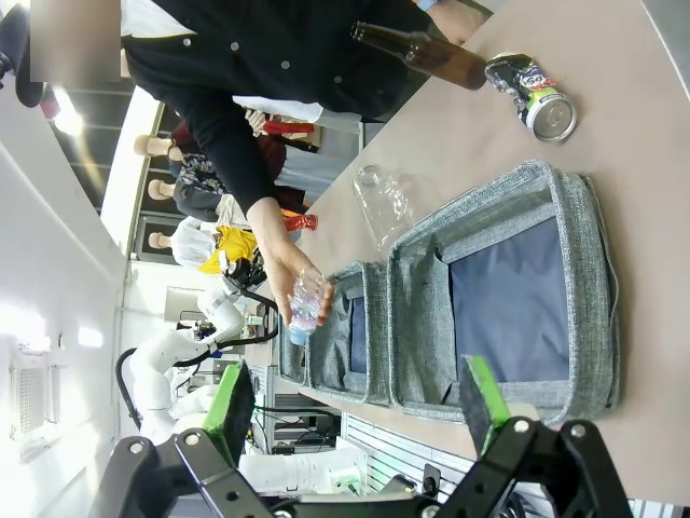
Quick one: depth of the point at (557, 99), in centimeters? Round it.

32 centimeters

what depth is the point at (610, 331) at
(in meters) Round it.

0.26 meters

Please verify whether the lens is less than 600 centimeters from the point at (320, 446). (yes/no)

Yes

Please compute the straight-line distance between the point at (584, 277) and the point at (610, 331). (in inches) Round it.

2 inches

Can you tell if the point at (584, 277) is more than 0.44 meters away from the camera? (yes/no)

No

